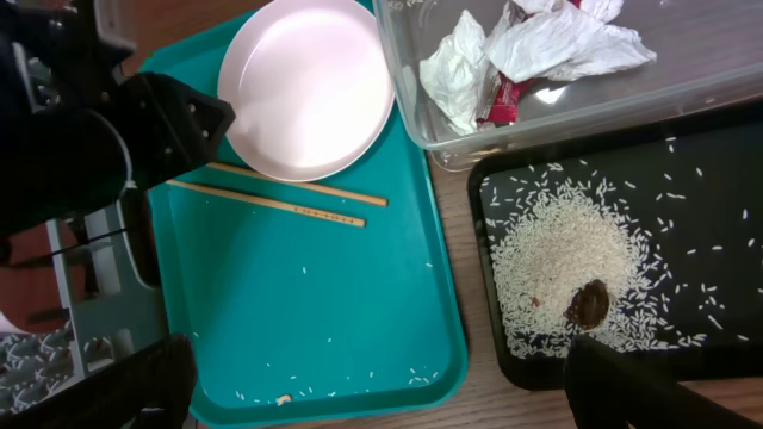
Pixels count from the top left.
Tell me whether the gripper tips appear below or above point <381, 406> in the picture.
The gripper tips appear above point <381, 406> in the picture.

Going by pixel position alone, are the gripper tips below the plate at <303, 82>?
Yes.

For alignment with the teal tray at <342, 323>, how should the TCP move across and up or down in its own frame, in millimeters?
Move the gripper 36 millimeters to the left and 183 millimeters down.

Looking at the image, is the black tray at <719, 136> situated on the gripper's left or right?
right

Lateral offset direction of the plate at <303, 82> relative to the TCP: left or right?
Left!

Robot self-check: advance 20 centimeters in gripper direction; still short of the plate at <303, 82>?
Yes

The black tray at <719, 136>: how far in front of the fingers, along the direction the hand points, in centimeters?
Still 22.8 centimeters.

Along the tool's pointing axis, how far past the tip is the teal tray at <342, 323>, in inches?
Approximately 8.9 inches.

